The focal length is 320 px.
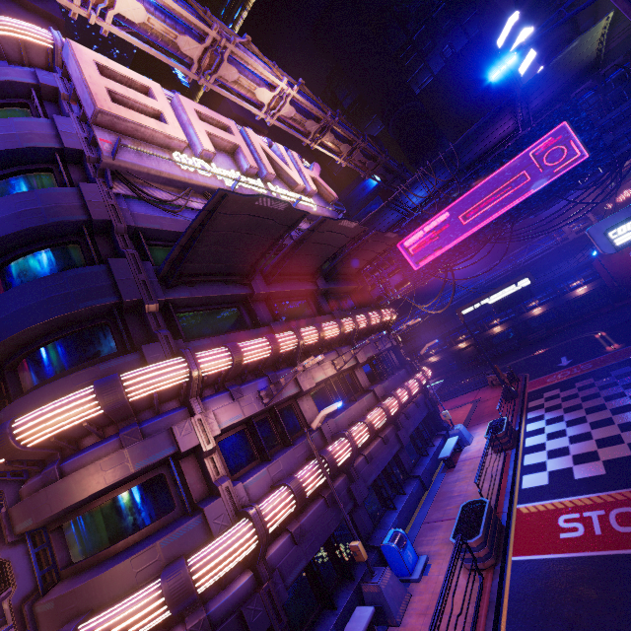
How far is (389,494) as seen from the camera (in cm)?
1469

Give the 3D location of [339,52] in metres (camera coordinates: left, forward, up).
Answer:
(-5.07, 66.25, 55.17)

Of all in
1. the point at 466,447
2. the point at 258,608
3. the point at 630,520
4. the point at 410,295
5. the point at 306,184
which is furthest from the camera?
the point at 410,295

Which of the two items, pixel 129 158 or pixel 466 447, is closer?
pixel 129 158

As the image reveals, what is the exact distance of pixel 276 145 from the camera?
1975cm

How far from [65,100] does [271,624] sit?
59.1 feet

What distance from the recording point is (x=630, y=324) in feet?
84.1

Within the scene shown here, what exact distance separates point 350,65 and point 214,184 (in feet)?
237

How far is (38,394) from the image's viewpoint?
8125 mm

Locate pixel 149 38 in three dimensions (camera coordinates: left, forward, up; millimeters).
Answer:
(7767, 14750, 12929)

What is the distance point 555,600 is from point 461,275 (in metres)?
55.6

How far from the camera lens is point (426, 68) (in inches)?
2650

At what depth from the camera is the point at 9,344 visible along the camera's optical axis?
28.5ft

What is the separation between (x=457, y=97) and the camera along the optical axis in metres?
69.7

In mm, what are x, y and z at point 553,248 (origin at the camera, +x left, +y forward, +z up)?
(-28348, 37562, 7923)

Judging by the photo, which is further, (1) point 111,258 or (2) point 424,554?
(2) point 424,554

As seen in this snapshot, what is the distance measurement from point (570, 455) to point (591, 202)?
53.2 feet

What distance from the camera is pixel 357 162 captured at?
30.8m

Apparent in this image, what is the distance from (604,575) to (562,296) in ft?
130

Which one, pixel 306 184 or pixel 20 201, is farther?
pixel 306 184

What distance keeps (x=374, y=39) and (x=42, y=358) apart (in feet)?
268

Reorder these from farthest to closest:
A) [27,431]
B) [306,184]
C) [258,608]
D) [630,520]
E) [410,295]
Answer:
1. [410,295]
2. [306,184]
3. [630,520]
4. [258,608]
5. [27,431]

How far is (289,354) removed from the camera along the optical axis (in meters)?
13.2
